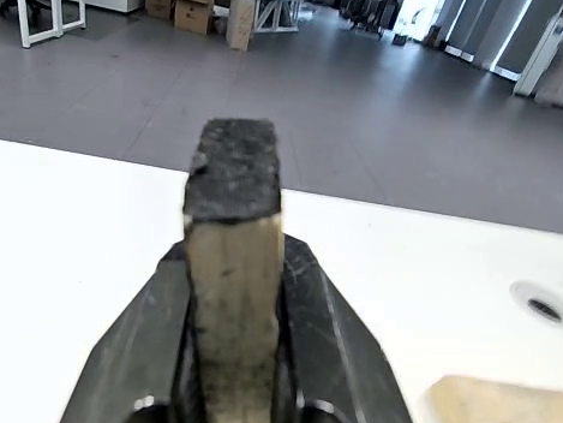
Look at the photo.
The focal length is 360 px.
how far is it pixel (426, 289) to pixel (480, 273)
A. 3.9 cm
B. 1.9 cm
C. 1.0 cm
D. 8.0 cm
D. 8.0 cm
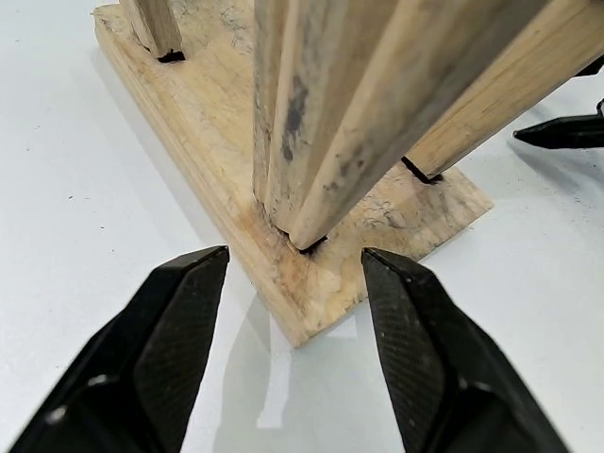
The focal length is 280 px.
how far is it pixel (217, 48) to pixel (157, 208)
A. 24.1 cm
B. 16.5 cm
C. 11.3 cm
C. 11.3 cm
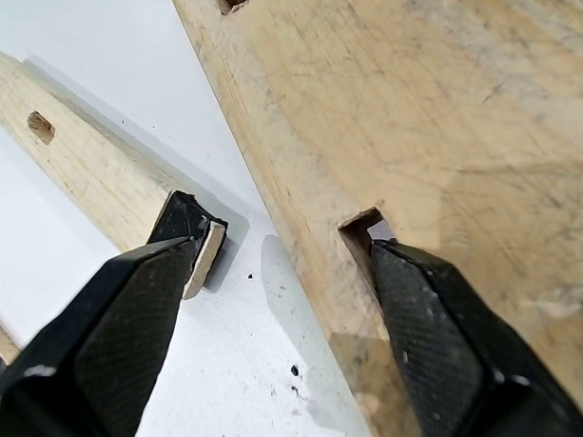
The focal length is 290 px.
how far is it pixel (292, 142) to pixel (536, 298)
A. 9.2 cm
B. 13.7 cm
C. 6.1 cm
A. 9.2 cm
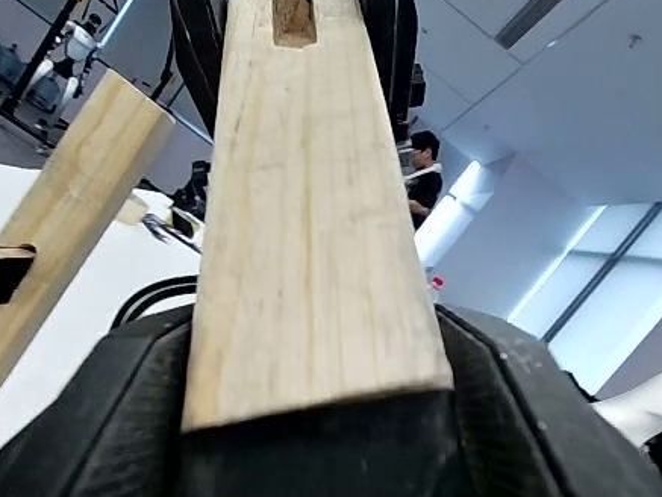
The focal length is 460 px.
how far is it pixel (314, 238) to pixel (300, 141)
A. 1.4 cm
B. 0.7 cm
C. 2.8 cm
C. 2.8 cm
